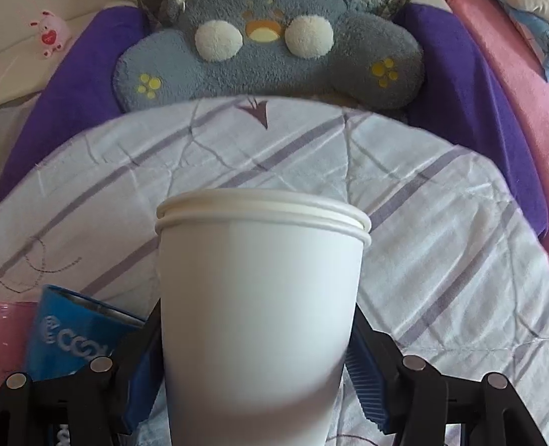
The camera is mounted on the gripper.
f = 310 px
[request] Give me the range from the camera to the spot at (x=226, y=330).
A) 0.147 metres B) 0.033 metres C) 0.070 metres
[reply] C
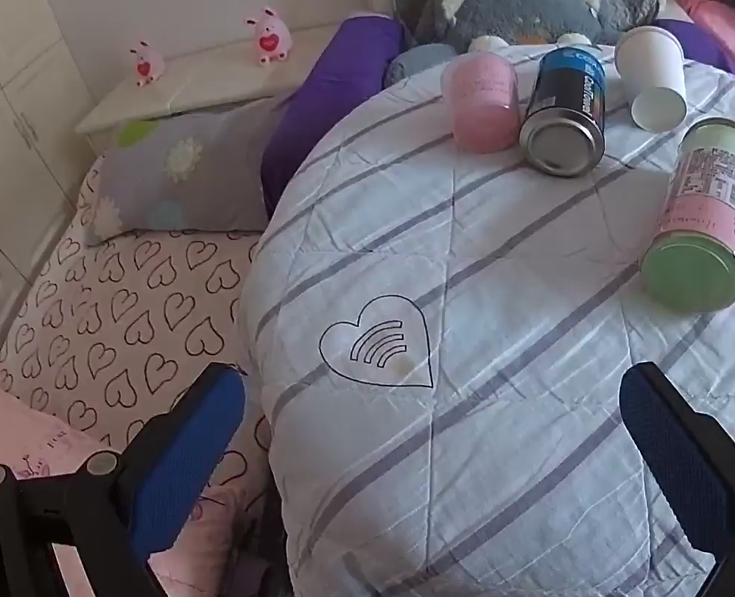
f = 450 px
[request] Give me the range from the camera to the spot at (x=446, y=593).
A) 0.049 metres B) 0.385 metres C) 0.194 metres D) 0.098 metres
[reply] C
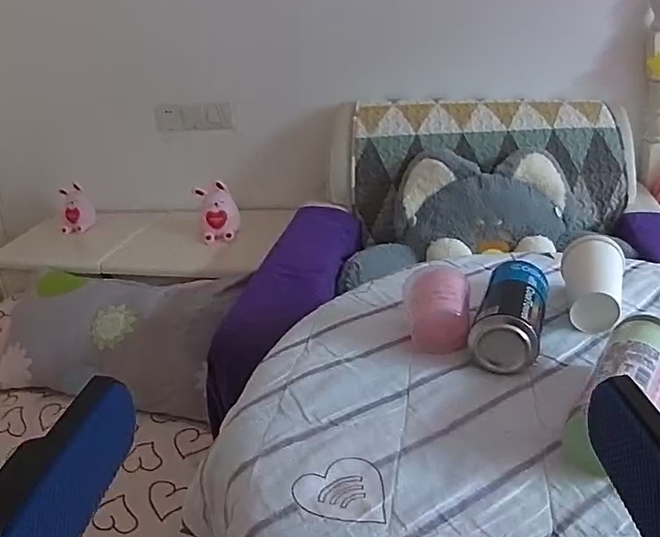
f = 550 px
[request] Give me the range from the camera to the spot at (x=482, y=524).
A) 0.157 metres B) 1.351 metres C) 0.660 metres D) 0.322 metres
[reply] D
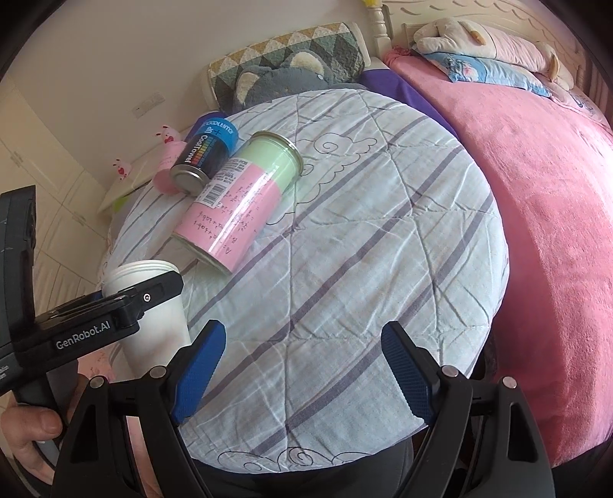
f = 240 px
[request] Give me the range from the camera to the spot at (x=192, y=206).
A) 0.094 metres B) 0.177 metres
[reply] B
